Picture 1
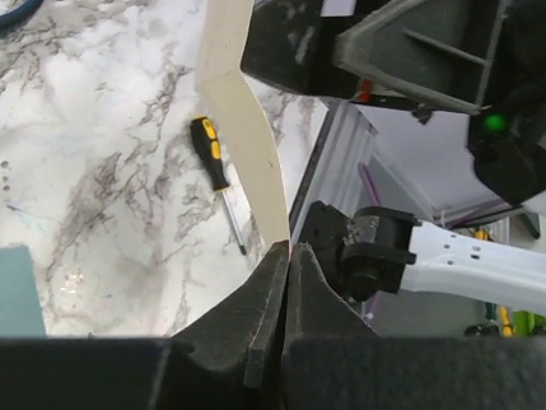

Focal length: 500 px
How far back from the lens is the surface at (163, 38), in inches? approx. 22.2 in
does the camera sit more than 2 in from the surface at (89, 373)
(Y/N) N
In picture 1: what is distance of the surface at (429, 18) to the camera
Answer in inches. approx. 8.2 in
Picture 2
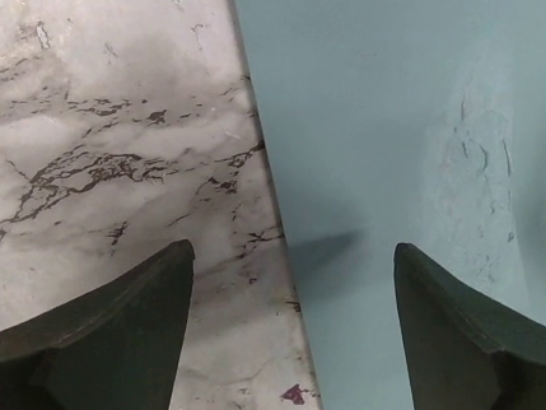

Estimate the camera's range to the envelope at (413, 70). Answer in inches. approx. 6.1 in
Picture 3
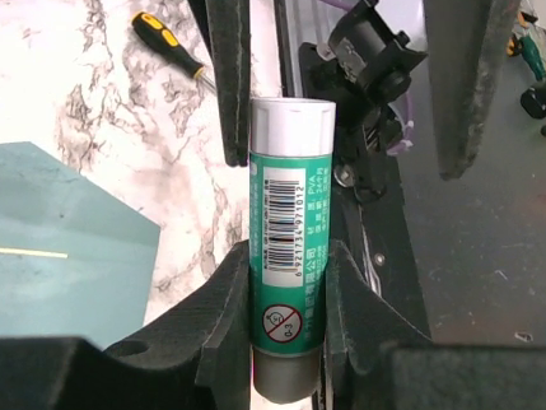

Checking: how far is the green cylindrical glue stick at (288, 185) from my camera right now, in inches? approx. 4.3 in
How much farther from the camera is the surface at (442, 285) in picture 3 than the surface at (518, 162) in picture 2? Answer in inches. 14.0 in
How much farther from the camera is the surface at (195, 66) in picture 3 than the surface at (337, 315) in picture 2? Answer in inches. 13.5 in
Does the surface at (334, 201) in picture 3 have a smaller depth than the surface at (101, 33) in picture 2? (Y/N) N
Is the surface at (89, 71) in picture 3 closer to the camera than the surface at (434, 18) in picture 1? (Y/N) N
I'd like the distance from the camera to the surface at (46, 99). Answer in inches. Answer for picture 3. approx. 17.7 in
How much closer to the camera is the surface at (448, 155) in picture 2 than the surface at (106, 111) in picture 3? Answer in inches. 11.9 in
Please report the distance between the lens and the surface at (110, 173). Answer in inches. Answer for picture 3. approx. 17.3 in
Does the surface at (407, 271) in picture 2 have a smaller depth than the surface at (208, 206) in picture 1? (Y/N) Y
